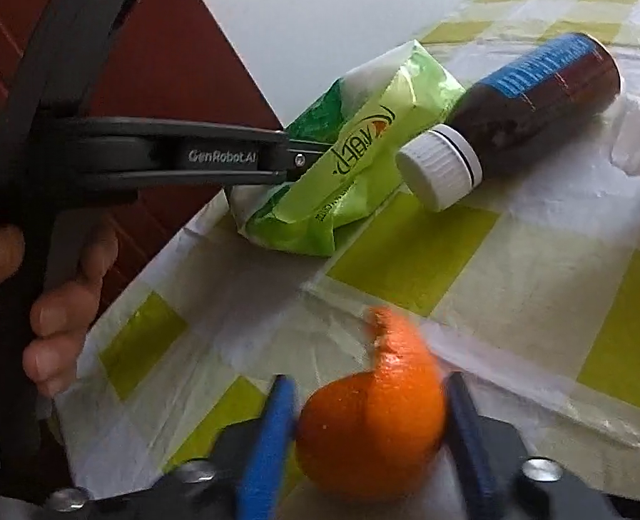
Range to the orange peel at (372, 426)?
a: 4.6cm
b: 2.2cm
c: 19.9cm
d: 9.5cm
d

Find the distance between the point at (130, 431) and the camera.
a: 41.0cm
b: 20.6cm
b

Checking: how far is the orange peel at (372, 426) from the point at (491, 23)?
a: 143.6cm
b: 73.6cm
c: 19.4cm
d: 37.8cm
d

How much distance separates the camera from the point at (280, 436)?
a: 10.0cm
b: 14.8cm
a

Let me know the depth of the point at (491, 23).
a: 10.0cm
b: 33.5cm
c: 5.5cm
d: 18.3cm
b

What is the distance between the point at (280, 436) and the point at (198, 50), measured point to point?
a: 8.6cm
b: 28.6cm
c: 15.7cm
b

